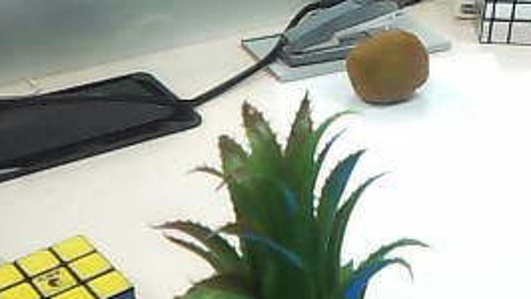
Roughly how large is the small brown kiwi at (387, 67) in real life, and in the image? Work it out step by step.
Actual size ~ 6.6 cm
Edge pixels: (352, 85), (424, 49)
Size in the image = sqrt((424 - 352)**2 + (85 - 49)**2) = 80 px
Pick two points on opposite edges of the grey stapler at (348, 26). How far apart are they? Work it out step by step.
Actual size ~ 12.7 cm
Edge pixels: (280, 54), (403, 5)
Size in the image = sqrt((403 - 280)**2 + (54 - 5)**2) = 132 px
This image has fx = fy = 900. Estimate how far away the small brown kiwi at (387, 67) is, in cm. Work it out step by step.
Distance = focal length * actual size / size in the image = 900 * 6.6 / 80 = 74.2 cm
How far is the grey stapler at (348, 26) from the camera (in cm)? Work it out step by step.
Distance = focal length * actual size / size in the image = 900 * 12.7 / 132 = 86.6 cm
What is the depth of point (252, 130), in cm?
28.1
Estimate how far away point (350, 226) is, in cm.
60.5
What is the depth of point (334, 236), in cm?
28.8
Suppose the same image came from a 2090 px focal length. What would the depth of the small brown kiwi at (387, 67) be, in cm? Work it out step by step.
Distance = focal length * actual size / size in the image = 2090 * 6.6 / 80 = 172.4 cm
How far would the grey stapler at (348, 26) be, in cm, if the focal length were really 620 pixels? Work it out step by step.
Distance = focal length * actual size / size in the image = 620 * 12.7 / 132 = 59.7 cm
